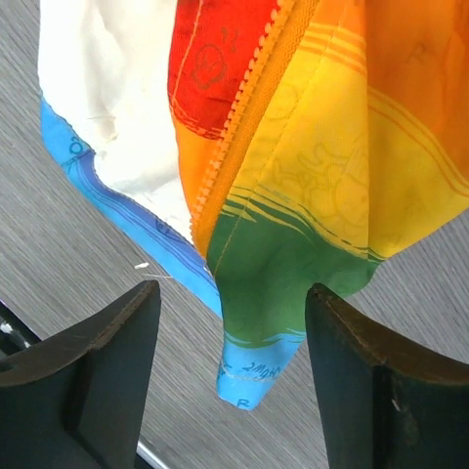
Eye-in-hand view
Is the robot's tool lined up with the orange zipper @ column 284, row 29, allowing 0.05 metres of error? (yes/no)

no

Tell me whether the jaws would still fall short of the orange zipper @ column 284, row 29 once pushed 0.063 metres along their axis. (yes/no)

no

